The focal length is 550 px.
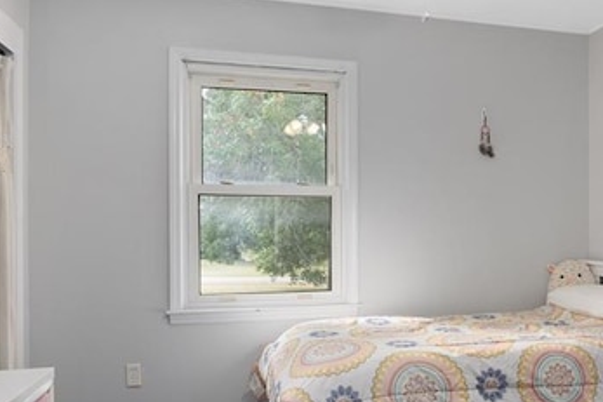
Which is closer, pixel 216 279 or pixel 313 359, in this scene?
pixel 313 359

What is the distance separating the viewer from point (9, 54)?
2891mm

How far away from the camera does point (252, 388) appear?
2.96 m

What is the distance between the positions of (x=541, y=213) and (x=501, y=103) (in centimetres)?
77

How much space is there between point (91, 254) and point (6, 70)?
97cm

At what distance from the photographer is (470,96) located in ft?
11.2

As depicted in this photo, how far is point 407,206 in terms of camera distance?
333 cm

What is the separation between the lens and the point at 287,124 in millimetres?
3372

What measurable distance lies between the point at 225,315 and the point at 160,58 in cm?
146

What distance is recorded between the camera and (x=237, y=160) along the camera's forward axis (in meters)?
3.31

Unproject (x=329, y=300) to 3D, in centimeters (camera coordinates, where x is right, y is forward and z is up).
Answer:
(18, 326, -60)

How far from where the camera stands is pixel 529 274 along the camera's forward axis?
3416 millimetres

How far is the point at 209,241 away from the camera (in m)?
3.27

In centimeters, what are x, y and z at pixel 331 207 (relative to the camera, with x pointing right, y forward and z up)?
(19, 336, -5)

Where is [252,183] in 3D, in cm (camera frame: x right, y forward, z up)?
(-27, 329, 10)

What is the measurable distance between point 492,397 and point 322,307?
131 cm

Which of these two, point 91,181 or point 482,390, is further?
point 91,181

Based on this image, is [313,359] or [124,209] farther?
[124,209]

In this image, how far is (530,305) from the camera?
342cm

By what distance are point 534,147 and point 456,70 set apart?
73 cm

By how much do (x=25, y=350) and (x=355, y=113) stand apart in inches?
85.2
